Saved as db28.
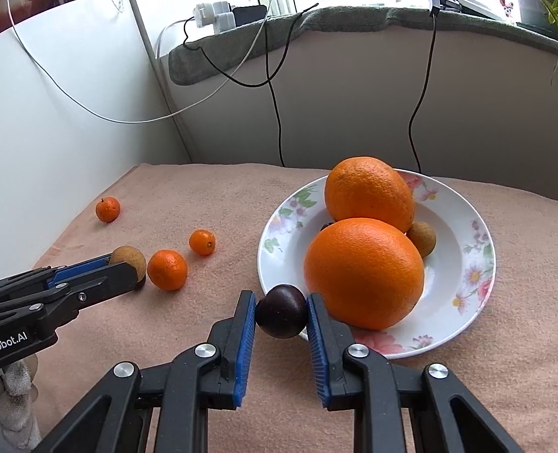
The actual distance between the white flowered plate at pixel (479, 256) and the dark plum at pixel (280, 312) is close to 5.9 inches.
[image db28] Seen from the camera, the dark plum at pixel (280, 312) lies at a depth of 4.2 inches.
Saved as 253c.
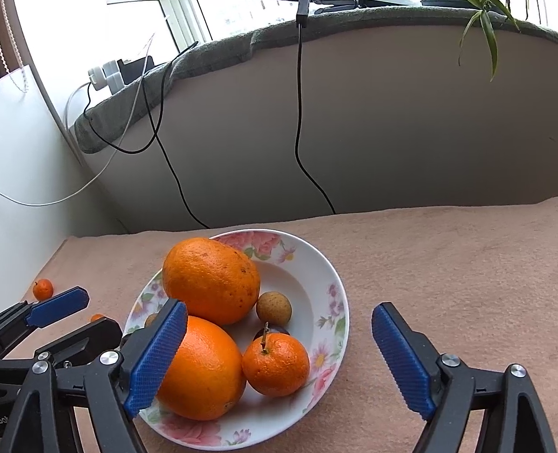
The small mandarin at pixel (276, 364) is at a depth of 4.9 inches.
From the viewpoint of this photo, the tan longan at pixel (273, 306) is 7.0 inches away.
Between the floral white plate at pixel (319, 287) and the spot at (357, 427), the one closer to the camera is the spot at (357, 427).
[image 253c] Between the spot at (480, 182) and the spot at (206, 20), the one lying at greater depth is the spot at (206, 20).
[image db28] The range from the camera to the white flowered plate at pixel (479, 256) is 6.0 inches.
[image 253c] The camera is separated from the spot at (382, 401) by 5.1 inches.
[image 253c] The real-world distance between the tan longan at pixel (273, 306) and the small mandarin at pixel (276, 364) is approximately 2.3 inches.
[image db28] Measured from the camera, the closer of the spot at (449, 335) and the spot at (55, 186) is the spot at (449, 335).
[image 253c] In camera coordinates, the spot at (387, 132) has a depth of 12.7 inches.
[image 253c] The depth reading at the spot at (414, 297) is 6.9 inches.
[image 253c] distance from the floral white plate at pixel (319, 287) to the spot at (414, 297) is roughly 2.9 inches
